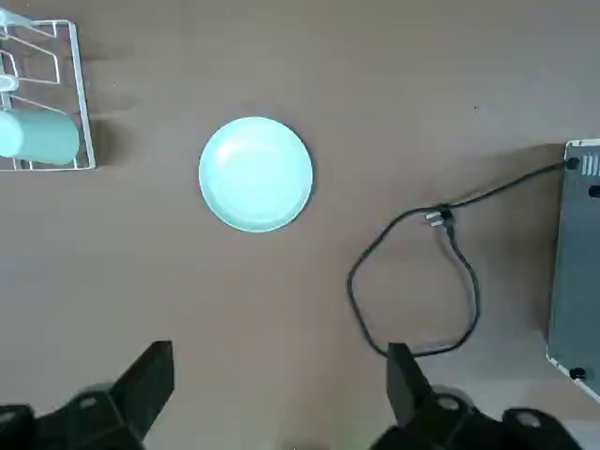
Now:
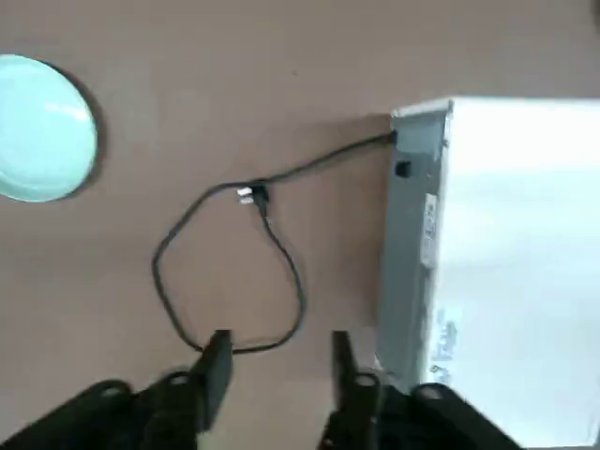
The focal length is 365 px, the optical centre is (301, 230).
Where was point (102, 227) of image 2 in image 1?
[309, 251]
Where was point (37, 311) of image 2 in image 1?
[249, 325]
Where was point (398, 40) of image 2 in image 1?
[567, 80]
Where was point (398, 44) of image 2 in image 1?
[567, 83]
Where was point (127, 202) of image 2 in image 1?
[332, 228]
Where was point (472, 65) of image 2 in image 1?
out of view
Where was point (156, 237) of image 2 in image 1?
[353, 257]
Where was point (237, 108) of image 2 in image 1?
[427, 146]
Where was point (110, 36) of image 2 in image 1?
[326, 95]
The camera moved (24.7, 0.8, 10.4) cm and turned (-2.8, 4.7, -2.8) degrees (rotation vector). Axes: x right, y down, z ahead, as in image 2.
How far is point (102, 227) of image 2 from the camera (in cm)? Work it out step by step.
Same point in image 1: (309, 251)
Lens distortion: small
With the camera's turn undone = (309, 251) rotated by (2.8, -4.7, 2.8) degrees = (278, 233)
Parallax in x = 278 - 102 = 176 px
Pixels from centre = 278 - 301 = -23 px
Depth = (focal length * move right - pixels from centre * move ahead) / parallax = (365 * 24.7 - (-23) * 10.4) / 176 = (9015.5 - (-239.2)) / 176 = 9254.7 / 176 = 52.6 cm
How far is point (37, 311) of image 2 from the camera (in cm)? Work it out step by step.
Same point in image 1: (249, 325)
Lens distortion: small
With the camera's turn undone = (249, 325) rotated by (2.8, -4.7, 2.8) degrees = (215, 304)
Parallax in x = 215 - 37 = 178 px
Pixels from centre = 215 - 301 = -86 px
Depth = (focal length * move right - pixels from centre * move ahead) / parallax = (365 * 24.7 - (-86) * 10.4) / 178 = (9015.5 - (-894.4)) / 178 = 9909.9 / 178 = 55.7 cm
